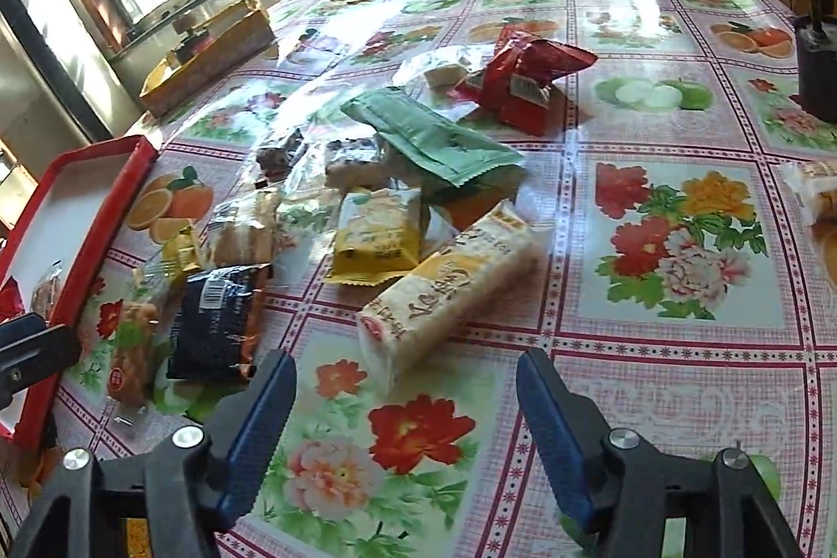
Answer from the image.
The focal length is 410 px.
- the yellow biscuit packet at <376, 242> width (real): 44 millimetres.
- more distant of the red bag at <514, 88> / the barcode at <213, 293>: The red bag.
